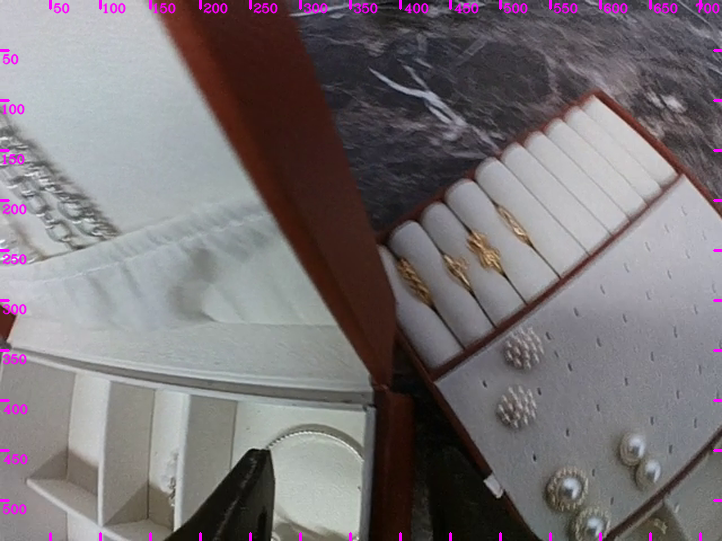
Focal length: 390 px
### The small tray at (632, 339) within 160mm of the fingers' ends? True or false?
True

